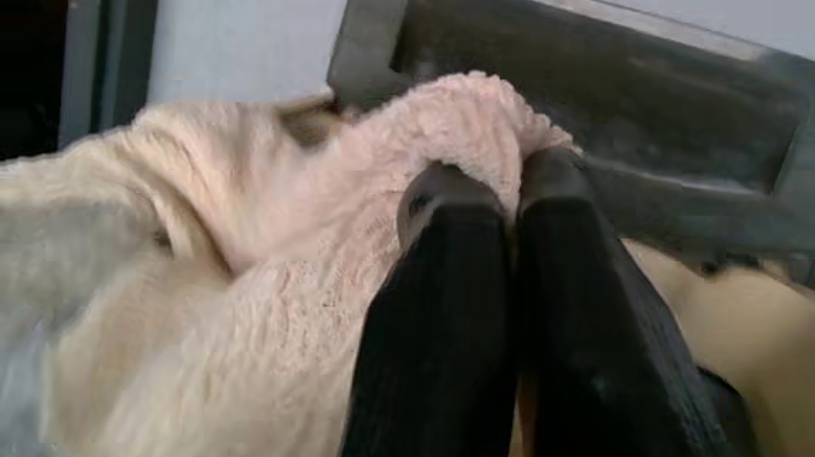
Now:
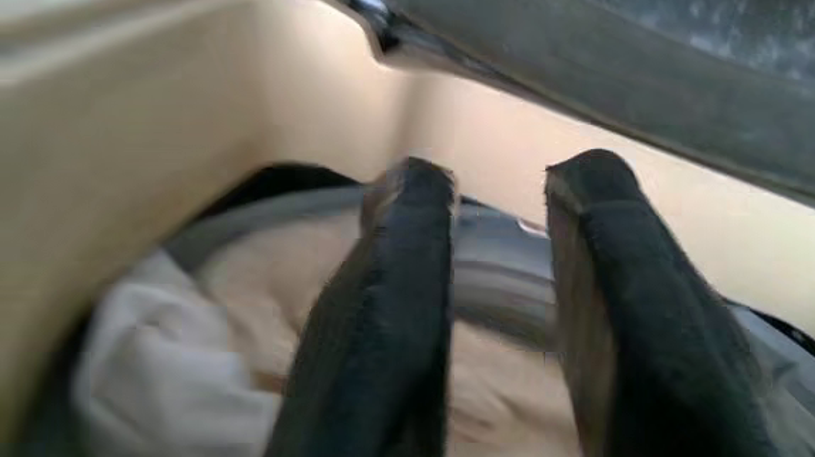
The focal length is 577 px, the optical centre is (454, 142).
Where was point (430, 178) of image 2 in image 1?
on the gripper
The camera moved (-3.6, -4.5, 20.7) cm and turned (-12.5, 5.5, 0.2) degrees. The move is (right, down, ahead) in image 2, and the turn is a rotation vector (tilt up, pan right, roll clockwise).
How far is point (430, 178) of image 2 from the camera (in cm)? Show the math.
Match in image 1: it moves with the camera, so can't triangulate
Depth ≈ 8.1 cm
